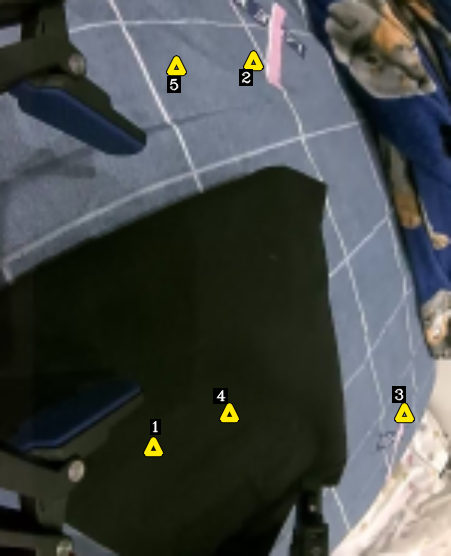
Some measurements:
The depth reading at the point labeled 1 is 15 centimeters.
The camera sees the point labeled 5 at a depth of 18 centimeters.
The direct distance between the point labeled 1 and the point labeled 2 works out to 29 centimeters.
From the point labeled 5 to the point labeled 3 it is 56 centimeters.
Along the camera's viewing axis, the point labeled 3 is 42 centimeters out.
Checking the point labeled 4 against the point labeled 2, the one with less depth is the point labeled 4.
